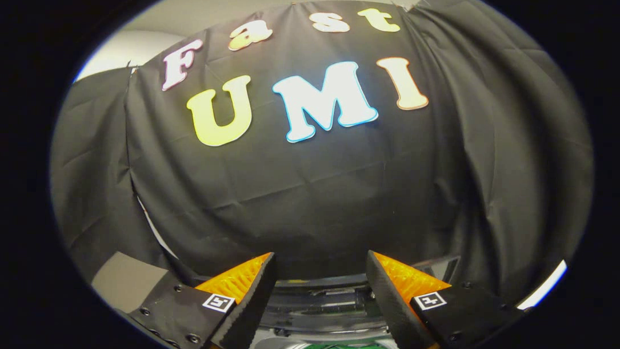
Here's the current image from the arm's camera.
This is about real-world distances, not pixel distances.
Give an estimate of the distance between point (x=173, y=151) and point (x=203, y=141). 177 millimeters
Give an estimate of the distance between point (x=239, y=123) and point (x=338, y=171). 444 millimeters
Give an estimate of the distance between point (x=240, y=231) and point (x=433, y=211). 895 millimeters
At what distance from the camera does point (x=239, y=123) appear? 688 millimeters
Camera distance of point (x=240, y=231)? 748 millimeters
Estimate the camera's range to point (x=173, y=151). 688 millimeters
